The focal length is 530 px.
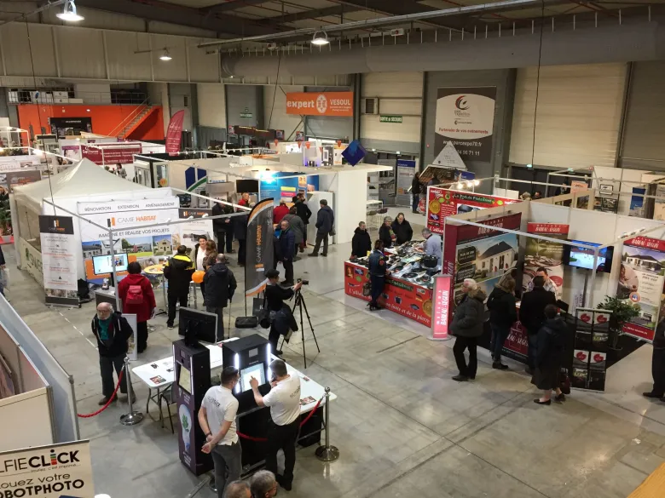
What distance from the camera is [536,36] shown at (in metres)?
11.0

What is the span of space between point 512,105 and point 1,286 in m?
14.2

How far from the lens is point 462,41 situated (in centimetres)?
1247

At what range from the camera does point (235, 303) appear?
30.4ft

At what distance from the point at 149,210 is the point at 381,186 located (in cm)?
1126

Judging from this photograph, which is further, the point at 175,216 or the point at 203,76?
the point at 203,76

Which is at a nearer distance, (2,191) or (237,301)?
(237,301)

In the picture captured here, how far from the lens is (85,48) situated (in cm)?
1481

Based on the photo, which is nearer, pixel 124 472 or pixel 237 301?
pixel 124 472

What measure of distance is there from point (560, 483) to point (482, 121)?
44.7ft

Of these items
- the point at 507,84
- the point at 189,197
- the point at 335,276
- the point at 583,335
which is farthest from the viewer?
the point at 507,84

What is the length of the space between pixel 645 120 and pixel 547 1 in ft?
17.2

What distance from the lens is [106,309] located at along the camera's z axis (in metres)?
5.52

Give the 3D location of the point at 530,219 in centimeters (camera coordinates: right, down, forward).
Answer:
(348, -52, 924)

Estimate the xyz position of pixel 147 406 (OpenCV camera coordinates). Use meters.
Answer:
(-2.00, 1.71, 5.71)

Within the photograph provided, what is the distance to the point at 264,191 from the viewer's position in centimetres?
1327

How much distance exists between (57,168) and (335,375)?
12.6m

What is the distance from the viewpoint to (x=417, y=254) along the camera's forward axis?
9.73 meters

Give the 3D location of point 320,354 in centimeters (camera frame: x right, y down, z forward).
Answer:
(-16, 147, 730)

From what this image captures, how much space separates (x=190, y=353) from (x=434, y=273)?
523 centimetres

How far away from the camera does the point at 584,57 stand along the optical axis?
1023 cm

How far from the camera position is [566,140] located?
49.4 ft

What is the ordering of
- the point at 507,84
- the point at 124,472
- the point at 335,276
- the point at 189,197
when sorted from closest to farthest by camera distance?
the point at 124,472 → the point at 335,276 → the point at 189,197 → the point at 507,84
